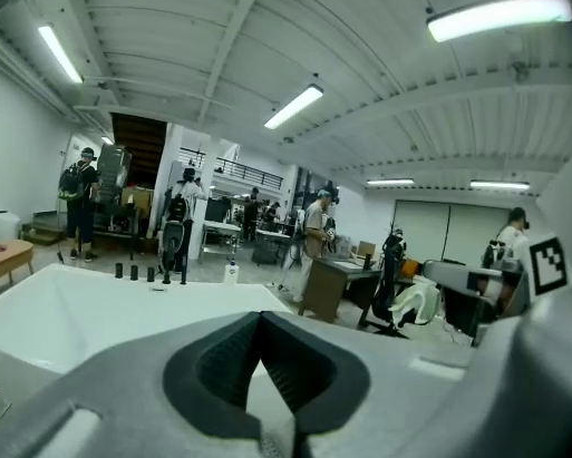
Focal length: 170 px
pixel (284, 117) z distance from camera (feet) = 7
which nearer pixel (406, 270) vs pixel (372, 132) = pixel (372, 132)
range to pixel (222, 263) (feet) = 10
depth to pixel (316, 266) (feet) = 6
closer to viewer pixel (379, 286) vs pixel (299, 156) = pixel (379, 286)
